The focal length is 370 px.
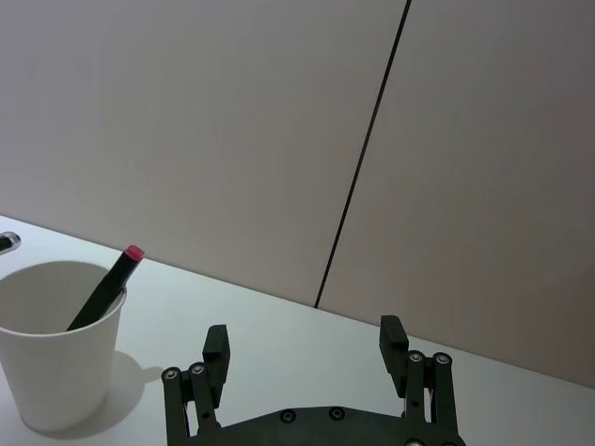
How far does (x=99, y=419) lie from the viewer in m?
0.302

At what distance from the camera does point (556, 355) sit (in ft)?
1.435

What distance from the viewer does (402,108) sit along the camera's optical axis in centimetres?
36.4

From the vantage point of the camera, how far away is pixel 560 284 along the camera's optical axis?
398mm

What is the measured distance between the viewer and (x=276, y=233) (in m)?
0.452

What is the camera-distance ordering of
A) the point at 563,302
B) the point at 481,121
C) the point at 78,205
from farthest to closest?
the point at 78,205 > the point at 563,302 > the point at 481,121

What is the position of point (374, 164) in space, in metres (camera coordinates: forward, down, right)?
(0.393, -0.062, 0.082)

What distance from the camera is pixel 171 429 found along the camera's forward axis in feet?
0.427

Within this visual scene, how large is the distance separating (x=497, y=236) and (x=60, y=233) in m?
0.565

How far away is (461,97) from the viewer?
1.142 feet

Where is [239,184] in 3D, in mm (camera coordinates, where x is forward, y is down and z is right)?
(436, -45, -69)

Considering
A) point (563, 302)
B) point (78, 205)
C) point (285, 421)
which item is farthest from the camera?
point (78, 205)

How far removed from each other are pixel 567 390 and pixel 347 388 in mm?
279

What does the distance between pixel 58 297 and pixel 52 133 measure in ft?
0.884

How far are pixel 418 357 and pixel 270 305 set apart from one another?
333 millimetres

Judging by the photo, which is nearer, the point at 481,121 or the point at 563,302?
the point at 481,121

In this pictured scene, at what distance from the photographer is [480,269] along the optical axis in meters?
0.412

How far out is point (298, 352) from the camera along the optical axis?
0.413 metres

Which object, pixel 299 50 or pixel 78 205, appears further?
pixel 78 205

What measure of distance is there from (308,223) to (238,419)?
0.217 m

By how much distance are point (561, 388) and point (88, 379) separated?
1.671 feet

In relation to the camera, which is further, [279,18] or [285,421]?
[279,18]

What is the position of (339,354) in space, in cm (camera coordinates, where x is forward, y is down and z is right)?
(42.3, 15.1, 4.8)
